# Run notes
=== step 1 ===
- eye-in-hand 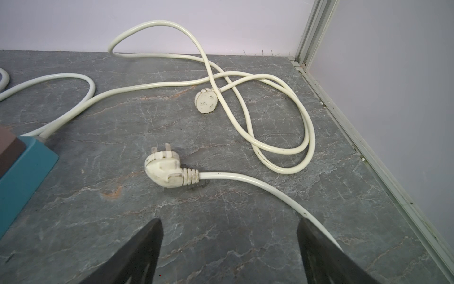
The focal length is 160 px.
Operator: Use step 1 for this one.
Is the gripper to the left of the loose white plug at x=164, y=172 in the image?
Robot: No.
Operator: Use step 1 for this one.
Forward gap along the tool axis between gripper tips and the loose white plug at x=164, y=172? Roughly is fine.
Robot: Estimated 6 centimeters.
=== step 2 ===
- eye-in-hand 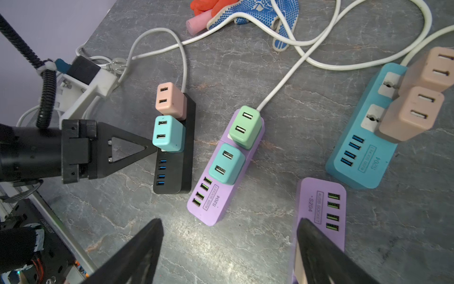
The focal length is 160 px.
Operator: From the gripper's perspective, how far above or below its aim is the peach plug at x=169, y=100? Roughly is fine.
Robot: Should be 3 centimeters up.
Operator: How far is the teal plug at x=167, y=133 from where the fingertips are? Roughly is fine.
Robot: About 15 centimeters.
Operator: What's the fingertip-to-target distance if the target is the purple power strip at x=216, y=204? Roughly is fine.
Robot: 13 centimeters.
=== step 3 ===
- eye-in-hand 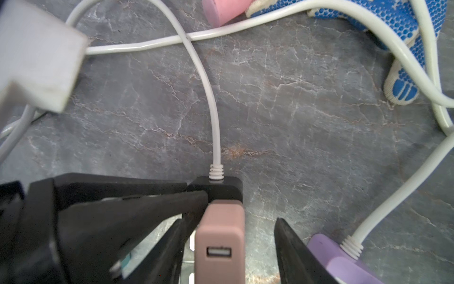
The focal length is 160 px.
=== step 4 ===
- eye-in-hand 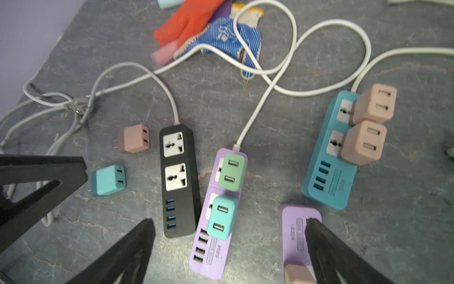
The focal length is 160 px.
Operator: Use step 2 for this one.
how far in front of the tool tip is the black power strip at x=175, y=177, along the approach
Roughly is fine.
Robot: Roughly 13 centimeters ahead of the tips.
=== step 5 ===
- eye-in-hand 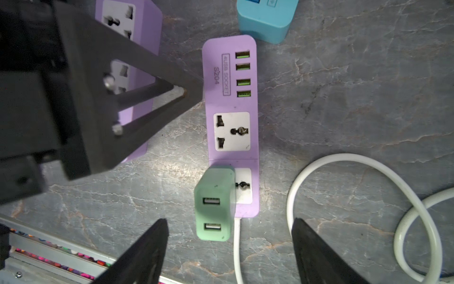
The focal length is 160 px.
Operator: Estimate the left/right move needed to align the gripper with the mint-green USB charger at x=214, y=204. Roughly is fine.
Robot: I'd say 1 centimeter left.
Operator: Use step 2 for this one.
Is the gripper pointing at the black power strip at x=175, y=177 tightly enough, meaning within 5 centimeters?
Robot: No.
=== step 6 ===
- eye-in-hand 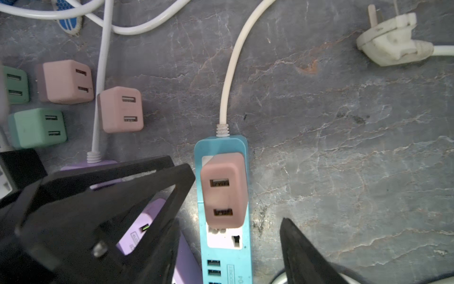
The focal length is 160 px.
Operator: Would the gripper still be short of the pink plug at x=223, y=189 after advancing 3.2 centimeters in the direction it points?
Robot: No.
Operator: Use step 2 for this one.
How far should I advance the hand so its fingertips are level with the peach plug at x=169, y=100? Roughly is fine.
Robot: Looks like 16 centimeters.
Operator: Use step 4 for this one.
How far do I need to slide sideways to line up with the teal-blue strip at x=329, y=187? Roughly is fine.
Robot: Maybe 13 centimeters right.
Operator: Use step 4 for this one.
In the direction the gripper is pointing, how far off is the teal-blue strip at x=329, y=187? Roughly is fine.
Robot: 10 centimeters from the fingertips.
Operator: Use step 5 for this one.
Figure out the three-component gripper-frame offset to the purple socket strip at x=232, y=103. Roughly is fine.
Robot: The fingertips need to go 0 centimeters right, 5 centimeters up and 8 centimeters forward.
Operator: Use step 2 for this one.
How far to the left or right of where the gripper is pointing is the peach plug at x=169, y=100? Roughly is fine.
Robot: 8 centimeters left, roughly.
